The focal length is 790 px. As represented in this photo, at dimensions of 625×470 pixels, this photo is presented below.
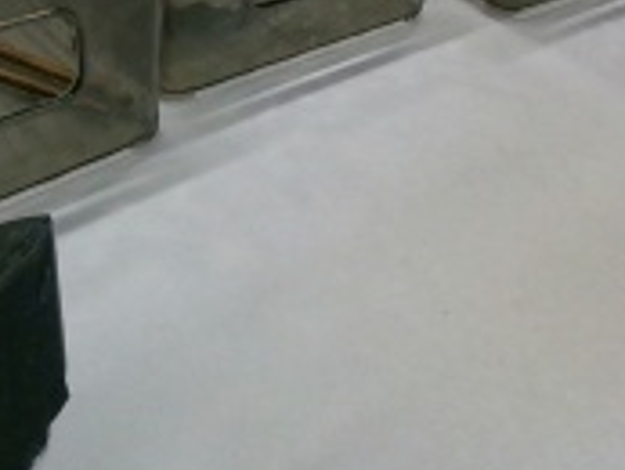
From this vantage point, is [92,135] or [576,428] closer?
[576,428]

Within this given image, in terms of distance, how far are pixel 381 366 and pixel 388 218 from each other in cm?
6.3

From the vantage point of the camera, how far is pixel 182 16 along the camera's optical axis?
0.271 meters

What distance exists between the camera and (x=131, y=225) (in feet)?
0.816

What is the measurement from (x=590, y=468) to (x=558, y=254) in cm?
8.1

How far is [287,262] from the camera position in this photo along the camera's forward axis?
24.8cm

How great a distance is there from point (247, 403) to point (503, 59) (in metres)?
0.223

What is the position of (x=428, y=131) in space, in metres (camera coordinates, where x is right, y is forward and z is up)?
(0.045, 0.310, 0.041)

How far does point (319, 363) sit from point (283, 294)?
0.086 feet

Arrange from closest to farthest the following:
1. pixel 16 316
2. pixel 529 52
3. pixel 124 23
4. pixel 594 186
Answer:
pixel 16 316
pixel 124 23
pixel 594 186
pixel 529 52

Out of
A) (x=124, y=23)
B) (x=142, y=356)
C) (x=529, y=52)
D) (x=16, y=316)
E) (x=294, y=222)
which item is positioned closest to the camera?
(x=16, y=316)

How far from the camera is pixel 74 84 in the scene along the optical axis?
0.237 m

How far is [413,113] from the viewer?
0.318m

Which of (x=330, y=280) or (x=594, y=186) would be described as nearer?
(x=330, y=280)

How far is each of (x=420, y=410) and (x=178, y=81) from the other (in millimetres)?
151

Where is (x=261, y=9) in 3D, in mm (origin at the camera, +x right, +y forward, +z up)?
(-19, 296, 86)

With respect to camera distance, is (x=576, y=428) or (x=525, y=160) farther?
(x=525, y=160)

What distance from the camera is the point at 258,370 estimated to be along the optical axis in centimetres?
21.7

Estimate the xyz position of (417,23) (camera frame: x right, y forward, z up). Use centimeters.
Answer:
(5.0, 37.3, 10.1)

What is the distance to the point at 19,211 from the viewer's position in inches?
9.63

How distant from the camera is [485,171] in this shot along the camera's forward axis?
0.297 meters

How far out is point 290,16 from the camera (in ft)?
1.017

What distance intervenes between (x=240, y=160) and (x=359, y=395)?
103 mm
